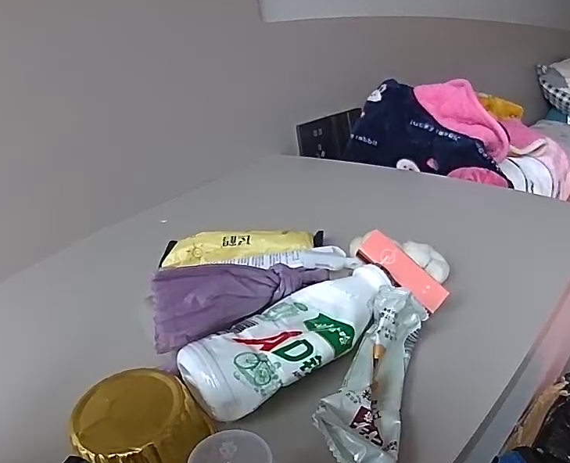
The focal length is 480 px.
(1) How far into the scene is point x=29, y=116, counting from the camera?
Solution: 48.3 centimeters.
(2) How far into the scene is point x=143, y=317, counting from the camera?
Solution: 37.0 centimeters.
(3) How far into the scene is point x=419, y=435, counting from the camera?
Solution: 22.2 centimeters.
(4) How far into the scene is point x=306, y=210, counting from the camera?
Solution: 52.7 centimeters.
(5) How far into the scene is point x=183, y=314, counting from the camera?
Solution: 25.1 centimeters.
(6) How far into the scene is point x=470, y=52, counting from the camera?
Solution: 121.4 centimeters.
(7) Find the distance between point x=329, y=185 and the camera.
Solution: 59.4 centimeters.
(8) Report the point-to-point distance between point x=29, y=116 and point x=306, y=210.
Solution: 33.6 centimeters.
